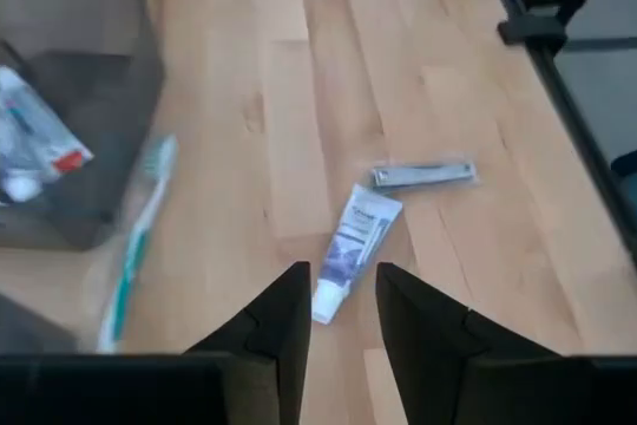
### After a horizontal flip of this frame, like a selfie preview, where would the dark bin at (78, 46) appear: left or right?
right

### Suppose the dark bin at (78, 46) and a cup placed at the exact middle of the image trade positions. Which way does the cup travel, right or left?
left

